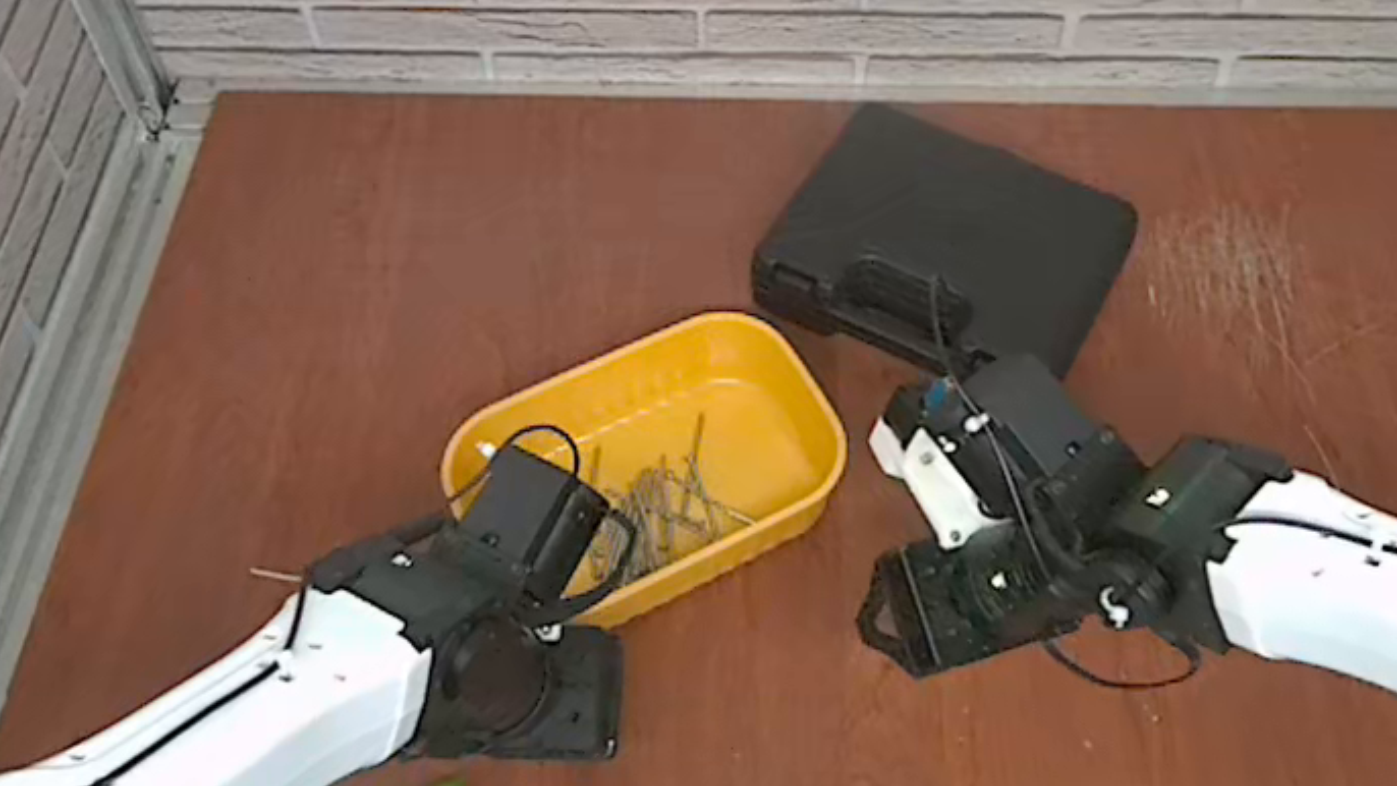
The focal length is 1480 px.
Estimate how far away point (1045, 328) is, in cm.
101.6
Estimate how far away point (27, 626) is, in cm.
94.2
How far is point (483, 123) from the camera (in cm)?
121.7
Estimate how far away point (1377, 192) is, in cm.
119.0
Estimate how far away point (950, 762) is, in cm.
88.7
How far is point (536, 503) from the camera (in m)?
0.704
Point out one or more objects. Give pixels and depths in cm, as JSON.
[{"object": "black plastic tool case", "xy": [929, 241], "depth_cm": 107.6}]
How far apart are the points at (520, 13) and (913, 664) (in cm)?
66.9
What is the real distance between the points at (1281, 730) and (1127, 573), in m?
0.364
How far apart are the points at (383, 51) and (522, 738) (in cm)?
66.2
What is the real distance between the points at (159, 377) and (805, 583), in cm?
49.1
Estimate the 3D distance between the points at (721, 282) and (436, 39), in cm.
33.5
